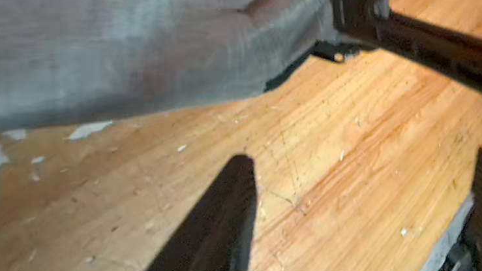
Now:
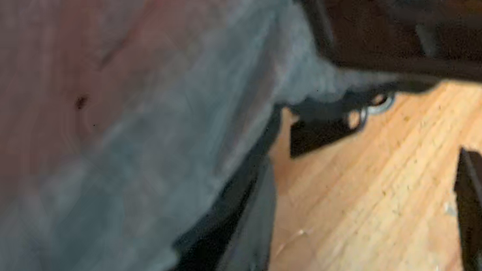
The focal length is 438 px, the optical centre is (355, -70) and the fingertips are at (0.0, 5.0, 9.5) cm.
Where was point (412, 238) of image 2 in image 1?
[333, 130]
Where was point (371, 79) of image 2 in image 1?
[352, 40]
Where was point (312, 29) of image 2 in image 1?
[334, 15]
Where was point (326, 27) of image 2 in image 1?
[341, 17]
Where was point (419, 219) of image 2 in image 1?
[339, 122]
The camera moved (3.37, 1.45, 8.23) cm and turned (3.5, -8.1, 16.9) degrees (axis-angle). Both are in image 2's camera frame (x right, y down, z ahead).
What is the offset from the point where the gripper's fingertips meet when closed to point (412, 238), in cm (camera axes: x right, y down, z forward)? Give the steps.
Same point in image 1: (333, 130)
Lens distortion: small
Corrected for the turn = (333, 130) rotated by (-3.5, 8.1, -16.9) degrees = (460, 154)
Parallax in y = 154 - 238 = -84 px
Pixels from centre = 154 - (-70) = 224 px
Depth = (focal length · move down - pixels from centre · move ahead) / parallax = (438 · 1.45 - 224 · 8.23) / (-84) = (635.1 - 1843.52) / (-84) = -1208.42 / (-84) = 14.4 cm
Right of the camera ≈ 1.8 cm
Down from the camera ≈ 9.5 cm
From the fingertips = (right, down, depth) - fingertips = (1.8, 9.5, 14.4) - (0.0, 5.0, 9.5) = (1.8, 4.5, 4.9) cm
If I closed now, would that point be between the fingertips? no
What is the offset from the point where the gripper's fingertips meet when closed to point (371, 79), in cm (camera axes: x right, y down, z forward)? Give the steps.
Same point in image 1: (352, 40)
Lens distortion: small
Corrected for the turn = (352, 40) rotated by (-3.5, 8.1, -16.9) degrees = (451, 57)
Parallax in x = 451 - 371 = 80 px
Pixels from centre = 451 - 355 = 96 px
Depth = (focal length · move right - pixels from centre · move ahead) / parallax = (438 · 3.37 - 96 · 8.23) / 80 = (1476.06 - 790.08) / 80 = 685.98 / 80 = 8.6 cm
Right of the camera ≈ 0.3 cm
Down from the camera ≈ 2.7 cm
From the fingertips = (right, down, depth) - fingertips = (0.3, 2.7, 8.6) - (0.0, 5.0, 9.5) = (0.3, -2.3, -0.9) cm
If I closed now, would that point be between the fingertips? no
